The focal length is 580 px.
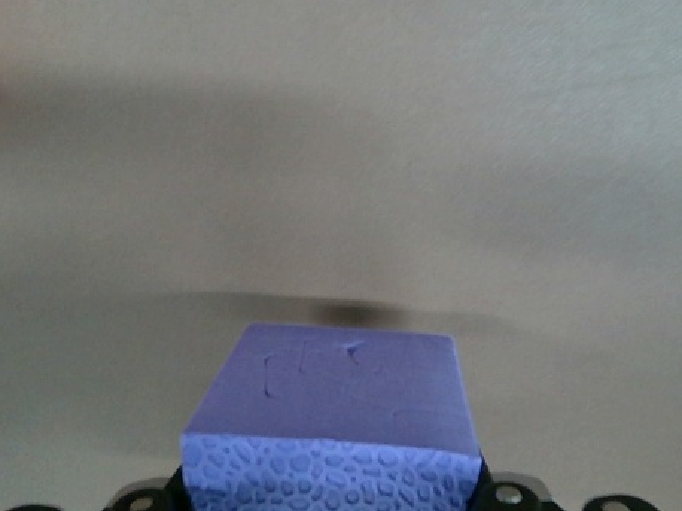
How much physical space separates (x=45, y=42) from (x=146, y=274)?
0.274ft

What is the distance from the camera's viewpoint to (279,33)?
18.6cm

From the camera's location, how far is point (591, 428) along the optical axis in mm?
217

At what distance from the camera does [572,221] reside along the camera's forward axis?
196mm

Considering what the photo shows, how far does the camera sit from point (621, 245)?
0.20 m

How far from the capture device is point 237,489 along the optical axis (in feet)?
0.39

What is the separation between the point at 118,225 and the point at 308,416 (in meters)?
0.12

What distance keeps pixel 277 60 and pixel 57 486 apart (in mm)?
185

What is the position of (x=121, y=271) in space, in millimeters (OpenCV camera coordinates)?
(-77, 6, 209)

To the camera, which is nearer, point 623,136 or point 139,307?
point 623,136

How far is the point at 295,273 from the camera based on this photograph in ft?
0.67

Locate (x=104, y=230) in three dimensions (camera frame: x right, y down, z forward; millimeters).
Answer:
(-82, -9, 206)

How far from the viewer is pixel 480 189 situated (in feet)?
0.64

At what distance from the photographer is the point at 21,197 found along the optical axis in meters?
0.20

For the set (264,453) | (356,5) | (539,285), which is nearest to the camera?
(264,453)

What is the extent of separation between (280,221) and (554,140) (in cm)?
9.7

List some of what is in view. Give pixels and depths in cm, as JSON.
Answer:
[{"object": "purple block", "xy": [332, 431], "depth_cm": 12.0}]

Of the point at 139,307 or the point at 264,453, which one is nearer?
the point at 264,453
